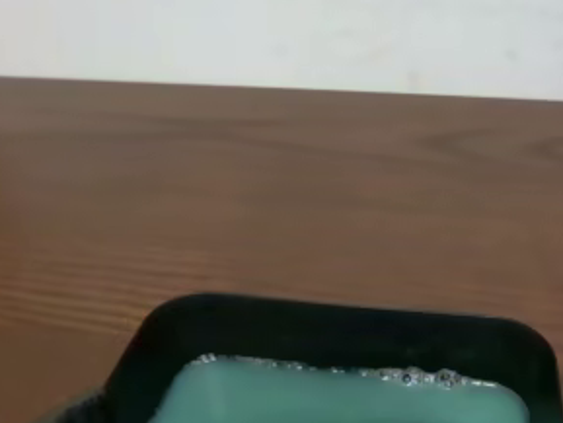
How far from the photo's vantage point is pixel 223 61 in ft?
2.069

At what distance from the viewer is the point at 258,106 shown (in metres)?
0.599

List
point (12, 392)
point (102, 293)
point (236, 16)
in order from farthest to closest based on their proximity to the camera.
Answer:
point (236, 16) > point (102, 293) > point (12, 392)

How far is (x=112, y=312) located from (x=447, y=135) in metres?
0.303

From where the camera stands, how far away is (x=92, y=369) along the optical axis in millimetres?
340

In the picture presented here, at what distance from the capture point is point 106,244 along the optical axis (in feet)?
1.424

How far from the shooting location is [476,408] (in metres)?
0.279

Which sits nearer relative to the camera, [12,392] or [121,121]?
[12,392]

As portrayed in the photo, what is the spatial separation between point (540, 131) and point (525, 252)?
17.6cm

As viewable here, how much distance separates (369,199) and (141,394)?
0.717 feet

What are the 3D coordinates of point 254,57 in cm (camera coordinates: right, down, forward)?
(-2.5, -15.0, 62.1)

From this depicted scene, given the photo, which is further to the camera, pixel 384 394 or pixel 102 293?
pixel 102 293

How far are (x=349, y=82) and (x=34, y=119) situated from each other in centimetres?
29.3

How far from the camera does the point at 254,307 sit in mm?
309

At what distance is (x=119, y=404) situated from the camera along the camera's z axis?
28.1 cm

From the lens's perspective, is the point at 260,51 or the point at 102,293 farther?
the point at 260,51

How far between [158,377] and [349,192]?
20.9 centimetres

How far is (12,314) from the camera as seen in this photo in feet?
1.253

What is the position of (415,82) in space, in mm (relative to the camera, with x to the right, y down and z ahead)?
(129, -122, 589)

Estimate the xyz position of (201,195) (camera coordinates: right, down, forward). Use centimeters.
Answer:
(-5.6, -1.2, 47.4)

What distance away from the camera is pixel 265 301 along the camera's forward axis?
30.8 cm

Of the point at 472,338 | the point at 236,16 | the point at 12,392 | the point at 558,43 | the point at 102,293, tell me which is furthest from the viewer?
the point at 236,16

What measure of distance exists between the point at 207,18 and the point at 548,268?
399mm
